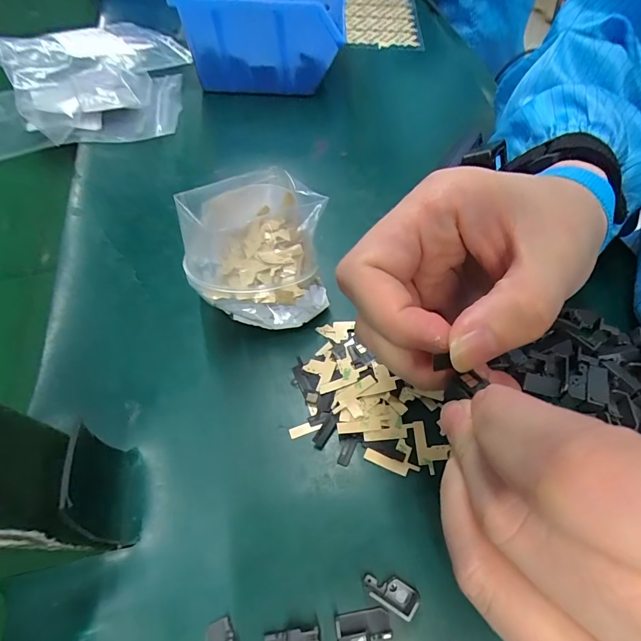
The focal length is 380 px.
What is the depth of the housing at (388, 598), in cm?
15.3
